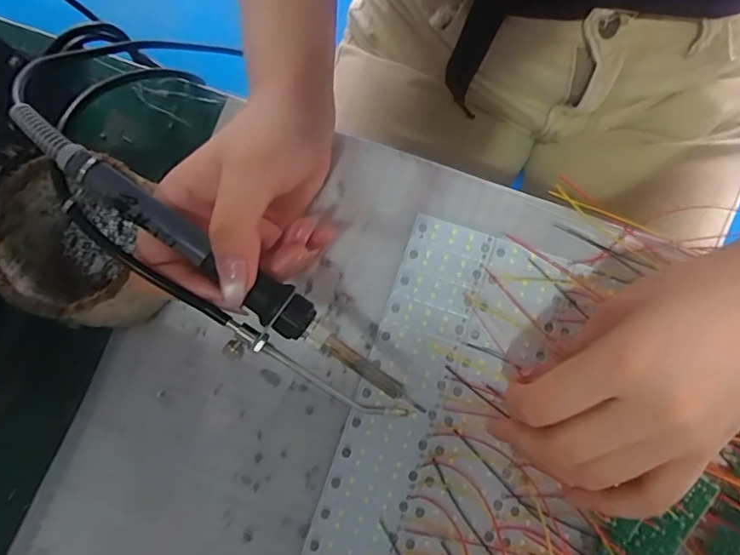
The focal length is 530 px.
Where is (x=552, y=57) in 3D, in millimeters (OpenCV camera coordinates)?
(136, -164, 381)

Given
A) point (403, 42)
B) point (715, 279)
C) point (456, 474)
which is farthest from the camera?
point (403, 42)

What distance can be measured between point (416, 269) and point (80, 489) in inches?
8.31

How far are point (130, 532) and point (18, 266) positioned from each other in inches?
5.86

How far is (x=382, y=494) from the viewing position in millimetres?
272

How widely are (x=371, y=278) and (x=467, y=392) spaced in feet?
0.27

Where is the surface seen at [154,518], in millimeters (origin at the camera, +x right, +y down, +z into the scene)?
(-111, 125, 284)

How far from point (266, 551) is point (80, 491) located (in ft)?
0.34

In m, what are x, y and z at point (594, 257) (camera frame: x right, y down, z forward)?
(0.126, -0.011, 0.283)

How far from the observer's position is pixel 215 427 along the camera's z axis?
0.947ft

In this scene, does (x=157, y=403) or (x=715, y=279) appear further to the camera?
(x=157, y=403)

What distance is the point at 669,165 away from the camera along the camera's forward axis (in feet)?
1.37

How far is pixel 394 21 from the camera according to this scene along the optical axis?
472 millimetres

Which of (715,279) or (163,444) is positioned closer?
(715,279)

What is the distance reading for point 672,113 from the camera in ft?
1.34

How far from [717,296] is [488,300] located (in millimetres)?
115

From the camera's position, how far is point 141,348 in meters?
0.30

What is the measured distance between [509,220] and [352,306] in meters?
0.10

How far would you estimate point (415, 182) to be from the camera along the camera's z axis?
0.30 meters

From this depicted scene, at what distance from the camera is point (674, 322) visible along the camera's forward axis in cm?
19.4

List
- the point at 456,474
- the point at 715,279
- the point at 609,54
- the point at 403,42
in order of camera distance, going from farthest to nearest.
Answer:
the point at 403,42
the point at 609,54
the point at 456,474
the point at 715,279

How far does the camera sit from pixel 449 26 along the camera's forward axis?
39.8 centimetres
